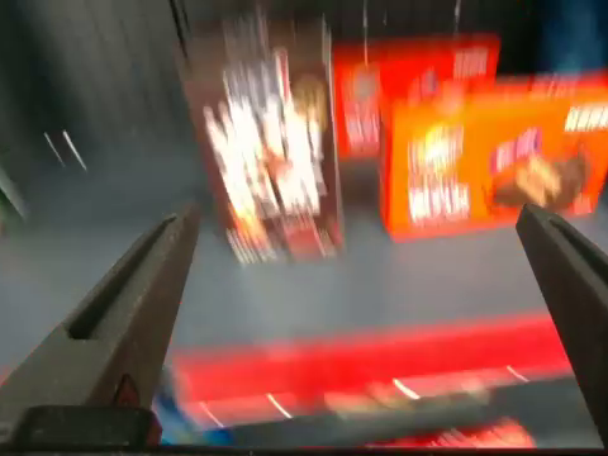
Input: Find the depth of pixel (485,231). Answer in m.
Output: 0.326m
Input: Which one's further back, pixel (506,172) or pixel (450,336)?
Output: Pixel (506,172)
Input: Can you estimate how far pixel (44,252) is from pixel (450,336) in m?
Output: 0.329m
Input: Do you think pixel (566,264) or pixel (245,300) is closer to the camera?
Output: Pixel (566,264)
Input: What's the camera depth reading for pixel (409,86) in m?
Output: 0.475m
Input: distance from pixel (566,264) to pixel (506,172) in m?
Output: 0.246m
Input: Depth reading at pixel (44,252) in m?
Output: 0.359m
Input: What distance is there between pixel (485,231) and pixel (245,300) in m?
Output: 0.197m
